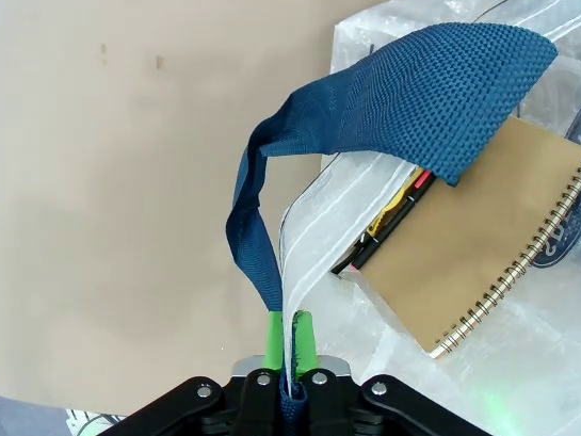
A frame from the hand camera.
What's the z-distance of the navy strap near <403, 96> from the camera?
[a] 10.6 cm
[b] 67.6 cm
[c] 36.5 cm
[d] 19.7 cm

a

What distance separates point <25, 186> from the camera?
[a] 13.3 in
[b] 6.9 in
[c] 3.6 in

a

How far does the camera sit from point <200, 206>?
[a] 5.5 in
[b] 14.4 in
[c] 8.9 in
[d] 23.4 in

b

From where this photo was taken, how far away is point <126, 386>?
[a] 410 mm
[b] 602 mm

a

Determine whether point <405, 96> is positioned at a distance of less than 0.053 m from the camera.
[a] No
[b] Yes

a

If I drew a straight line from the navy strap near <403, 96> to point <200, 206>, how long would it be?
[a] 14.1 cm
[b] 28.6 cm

b

